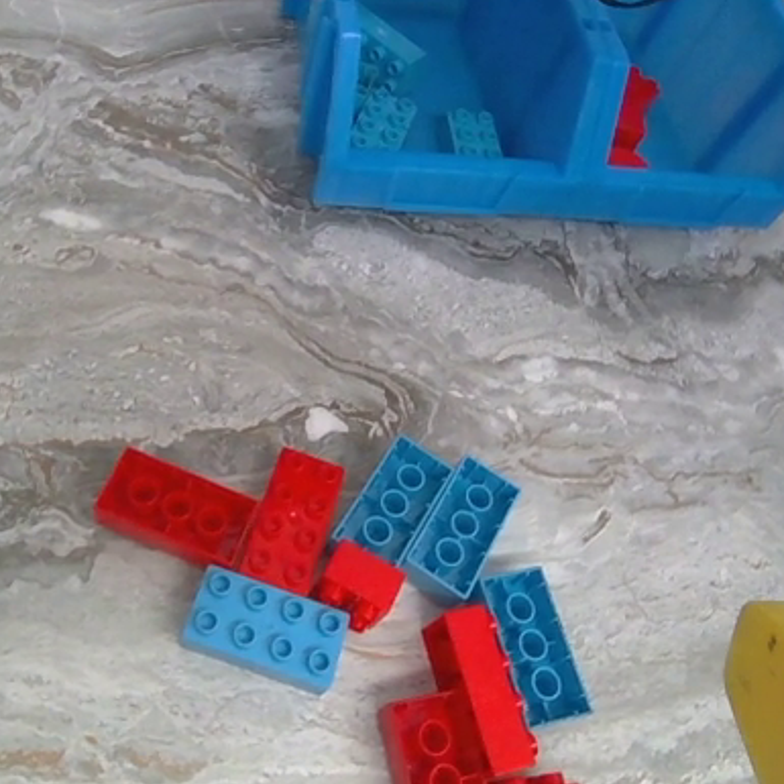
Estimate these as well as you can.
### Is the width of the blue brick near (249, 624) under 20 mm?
No.

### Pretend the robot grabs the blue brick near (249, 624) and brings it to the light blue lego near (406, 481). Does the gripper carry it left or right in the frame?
Right.

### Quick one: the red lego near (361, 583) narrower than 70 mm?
Yes.

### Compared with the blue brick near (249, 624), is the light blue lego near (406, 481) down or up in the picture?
Up.

